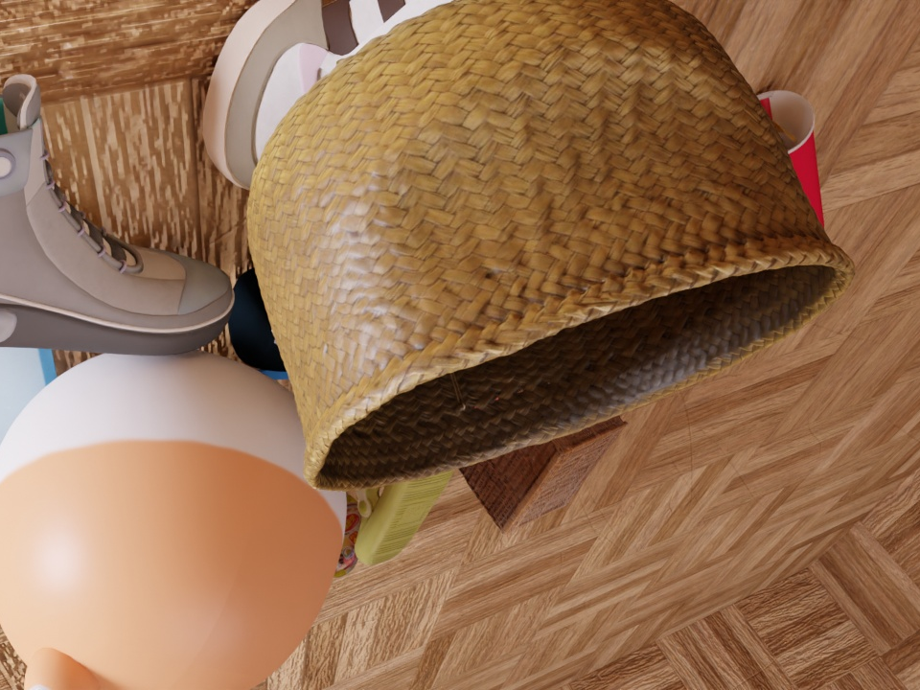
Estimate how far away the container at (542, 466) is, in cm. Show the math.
Opposite edges: (464, 478), (625, 422)
Physical size ~ 20.7 cm
Size in pixels = sqrt((625 - 464)**2 + (478 - 422)**2) = 170 px
Focal length ~ 880 px
Depth = focal length * physical size / size in pixels = 880 * 20.7 / 170 = 107.2 cm
